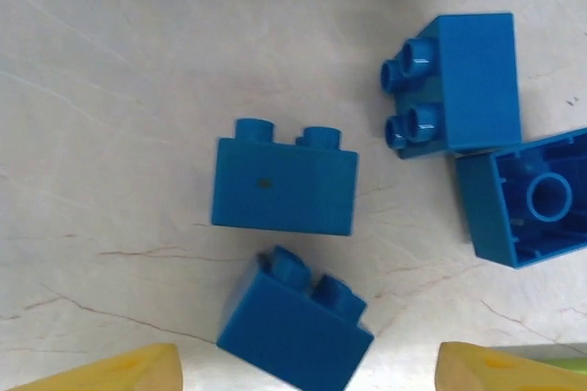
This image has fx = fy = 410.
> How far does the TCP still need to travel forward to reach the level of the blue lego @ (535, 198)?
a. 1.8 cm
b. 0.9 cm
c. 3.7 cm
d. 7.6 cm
c
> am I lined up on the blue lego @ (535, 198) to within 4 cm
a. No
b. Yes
a
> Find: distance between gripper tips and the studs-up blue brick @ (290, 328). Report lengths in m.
0.010 m
